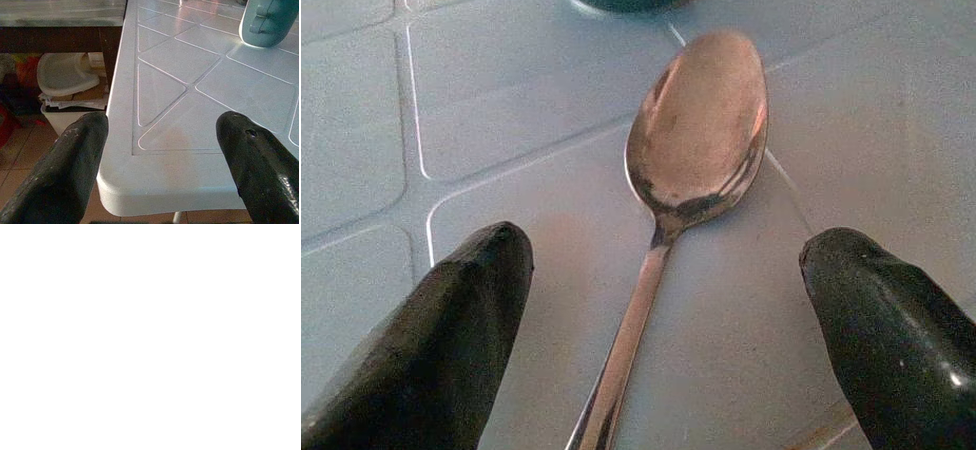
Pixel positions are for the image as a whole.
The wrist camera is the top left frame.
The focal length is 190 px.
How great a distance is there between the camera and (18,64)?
0.97 m

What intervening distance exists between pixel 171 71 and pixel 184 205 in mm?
171

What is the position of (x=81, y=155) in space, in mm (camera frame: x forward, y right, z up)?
(68, -25, -15)

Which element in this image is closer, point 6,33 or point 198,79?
point 198,79

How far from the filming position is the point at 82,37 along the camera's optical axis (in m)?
0.46

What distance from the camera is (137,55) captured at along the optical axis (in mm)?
287

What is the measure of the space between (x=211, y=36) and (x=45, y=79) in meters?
0.88

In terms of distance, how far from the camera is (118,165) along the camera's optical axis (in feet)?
0.48

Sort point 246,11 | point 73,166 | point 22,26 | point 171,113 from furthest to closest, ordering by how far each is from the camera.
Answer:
point 22,26 → point 246,11 → point 171,113 → point 73,166

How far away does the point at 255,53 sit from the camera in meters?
0.30

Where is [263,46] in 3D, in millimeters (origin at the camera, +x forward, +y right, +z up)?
(311, 187, 112)

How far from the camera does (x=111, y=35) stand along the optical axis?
45.2 cm

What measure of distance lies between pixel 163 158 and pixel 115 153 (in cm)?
3.9

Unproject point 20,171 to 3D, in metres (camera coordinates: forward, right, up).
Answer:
(0.901, -0.629, -0.281)

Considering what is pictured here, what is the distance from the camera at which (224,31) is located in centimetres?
37.3

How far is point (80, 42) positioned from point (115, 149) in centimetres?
39.8

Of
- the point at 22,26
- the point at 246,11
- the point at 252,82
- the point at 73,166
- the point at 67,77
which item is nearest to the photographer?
the point at 73,166

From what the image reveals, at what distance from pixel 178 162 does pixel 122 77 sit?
0.14 meters

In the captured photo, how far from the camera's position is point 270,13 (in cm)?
27.0

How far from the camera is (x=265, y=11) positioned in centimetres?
27.1

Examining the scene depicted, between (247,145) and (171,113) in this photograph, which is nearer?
(247,145)

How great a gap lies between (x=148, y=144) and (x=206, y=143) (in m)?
0.05

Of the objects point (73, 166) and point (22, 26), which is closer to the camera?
point (73, 166)
